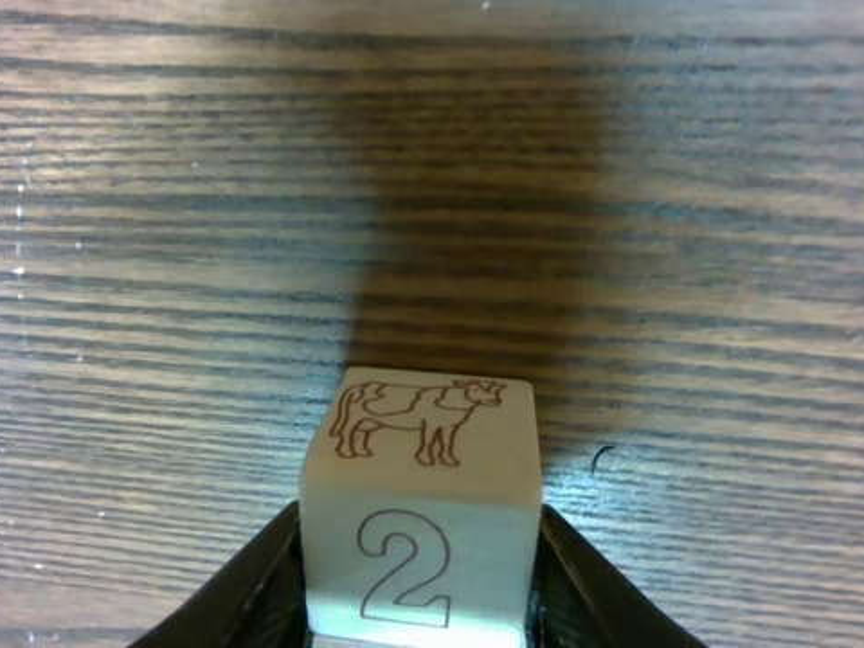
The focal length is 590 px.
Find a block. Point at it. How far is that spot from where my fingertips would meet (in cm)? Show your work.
Where the fingertips would meet: pixel (414, 536), depth ≈ 9.5 cm
Block: pixel (423, 459), depth ≈ 7.6 cm
Ahead = object depth − fingertip depth = 7.6 − 9.5 = -1.9 cm
Right of the fingertips ≈ 0.1 cm
Down from the fingertips ≈ -1.7 cm
Total distance = √(ahead² + right² + down²) = √((-1.9)² + 0.1² + (-1.7)²) = 2.6 cm
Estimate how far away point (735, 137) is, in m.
0.078
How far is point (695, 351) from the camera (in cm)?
9.1
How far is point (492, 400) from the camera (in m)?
0.090
